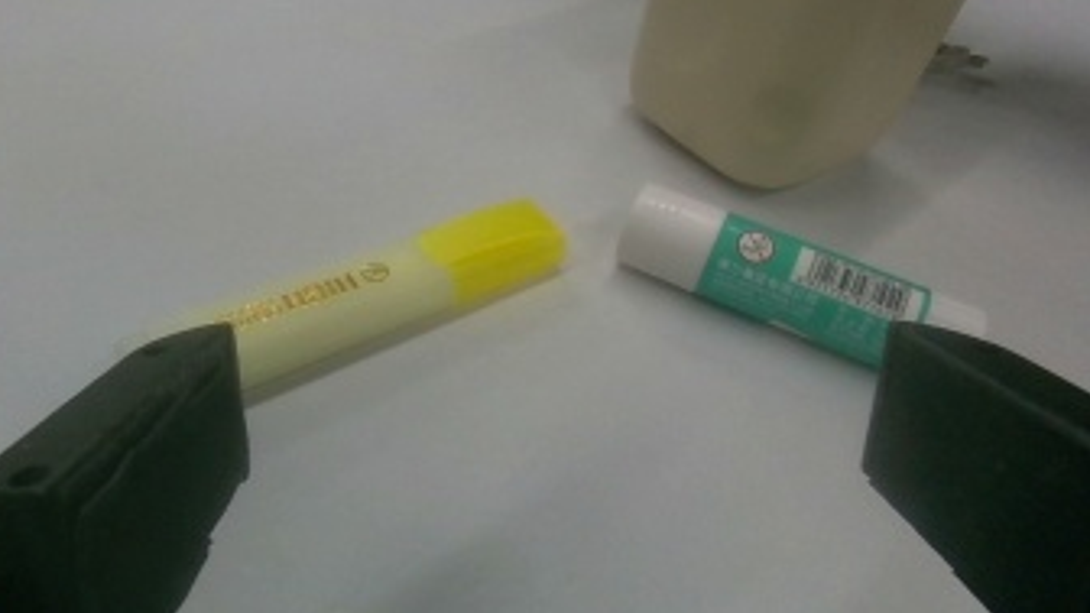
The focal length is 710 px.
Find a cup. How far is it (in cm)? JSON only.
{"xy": [799, 34], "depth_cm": 20.4}
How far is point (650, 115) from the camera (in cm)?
26.5
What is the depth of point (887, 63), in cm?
22.1
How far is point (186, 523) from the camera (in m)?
0.073
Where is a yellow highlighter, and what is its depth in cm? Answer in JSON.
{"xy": [384, 287], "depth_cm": 18.5}
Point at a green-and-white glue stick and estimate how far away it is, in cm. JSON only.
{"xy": [786, 274], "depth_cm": 19.1}
